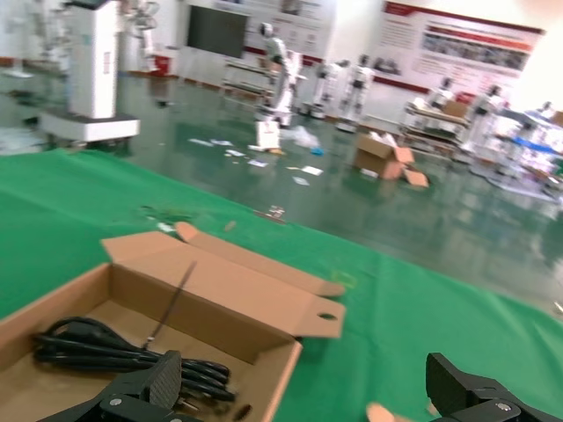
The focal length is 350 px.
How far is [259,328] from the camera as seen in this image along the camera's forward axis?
367 millimetres

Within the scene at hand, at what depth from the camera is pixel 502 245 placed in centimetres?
312.9

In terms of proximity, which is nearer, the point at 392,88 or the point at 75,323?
the point at 75,323

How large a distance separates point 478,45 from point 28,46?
616.4 centimetres

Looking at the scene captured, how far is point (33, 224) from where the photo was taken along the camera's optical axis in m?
0.521

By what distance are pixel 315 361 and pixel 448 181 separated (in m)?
4.626

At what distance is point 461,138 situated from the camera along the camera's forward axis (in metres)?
4.920

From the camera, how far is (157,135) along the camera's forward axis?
364.5 cm

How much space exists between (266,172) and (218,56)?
3124 mm

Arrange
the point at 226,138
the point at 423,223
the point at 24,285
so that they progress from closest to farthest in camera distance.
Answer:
1. the point at 24,285
2. the point at 423,223
3. the point at 226,138

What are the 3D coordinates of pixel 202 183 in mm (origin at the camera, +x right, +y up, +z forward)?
(-659, 246, 2822)

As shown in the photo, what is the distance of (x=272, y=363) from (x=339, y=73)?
5683 millimetres

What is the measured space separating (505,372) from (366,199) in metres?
3.032

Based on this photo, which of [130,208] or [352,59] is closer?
[130,208]

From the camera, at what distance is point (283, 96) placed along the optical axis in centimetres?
485.8

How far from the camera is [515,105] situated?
189.12 inches

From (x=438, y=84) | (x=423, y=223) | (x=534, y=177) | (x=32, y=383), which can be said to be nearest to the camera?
(x=32, y=383)

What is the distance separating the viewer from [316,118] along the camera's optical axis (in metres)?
5.691

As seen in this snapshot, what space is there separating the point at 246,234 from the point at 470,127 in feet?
16.797

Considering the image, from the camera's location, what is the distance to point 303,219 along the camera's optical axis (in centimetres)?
272.6

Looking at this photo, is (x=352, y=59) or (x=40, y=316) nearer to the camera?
(x=40, y=316)

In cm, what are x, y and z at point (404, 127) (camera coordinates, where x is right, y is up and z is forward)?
(179.0, 128.0, 509.1)

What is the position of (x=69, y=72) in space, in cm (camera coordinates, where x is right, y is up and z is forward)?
(-165.7, 109.5, 264.7)
